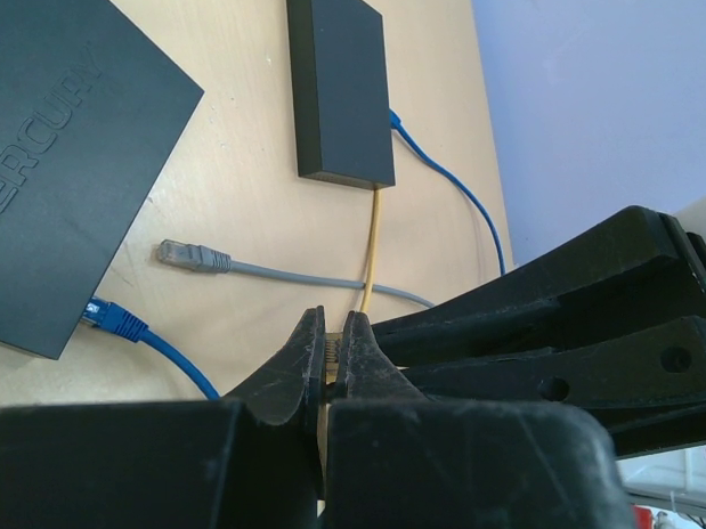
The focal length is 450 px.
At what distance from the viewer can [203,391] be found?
23.7 cm

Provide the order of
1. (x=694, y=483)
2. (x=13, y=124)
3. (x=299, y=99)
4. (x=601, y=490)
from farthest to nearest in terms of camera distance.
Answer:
(x=694, y=483)
(x=299, y=99)
(x=13, y=124)
(x=601, y=490)

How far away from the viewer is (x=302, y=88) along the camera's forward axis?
0.330 meters

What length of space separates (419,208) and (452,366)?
348 mm

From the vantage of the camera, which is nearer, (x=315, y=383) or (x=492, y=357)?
(x=315, y=383)

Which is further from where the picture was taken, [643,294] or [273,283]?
[273,283]

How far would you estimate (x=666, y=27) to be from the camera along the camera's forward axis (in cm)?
56.3

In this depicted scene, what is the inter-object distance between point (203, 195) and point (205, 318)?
7.4cm

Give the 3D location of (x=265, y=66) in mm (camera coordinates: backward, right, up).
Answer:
(-318, -63, 141)

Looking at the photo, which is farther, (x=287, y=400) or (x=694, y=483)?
(x=694, y=483)

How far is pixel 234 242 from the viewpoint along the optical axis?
28.5 centimetres

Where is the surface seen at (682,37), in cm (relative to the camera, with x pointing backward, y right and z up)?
(-55.6, 41.4, 28.5)

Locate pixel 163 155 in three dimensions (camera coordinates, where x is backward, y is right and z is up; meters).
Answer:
(-0.225, -0.095, 0.055)

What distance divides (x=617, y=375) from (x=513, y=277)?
4.5 cm

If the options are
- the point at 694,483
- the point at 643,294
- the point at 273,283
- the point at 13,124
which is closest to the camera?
the point at 643,294

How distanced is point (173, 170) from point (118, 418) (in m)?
0.246

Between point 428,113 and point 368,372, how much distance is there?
0.476m

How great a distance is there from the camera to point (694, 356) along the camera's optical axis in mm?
115

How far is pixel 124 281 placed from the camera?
22.9cm

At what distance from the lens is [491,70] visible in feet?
2.269

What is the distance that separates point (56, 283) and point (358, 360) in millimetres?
150

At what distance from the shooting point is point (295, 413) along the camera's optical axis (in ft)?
0.221

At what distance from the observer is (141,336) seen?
0.218m
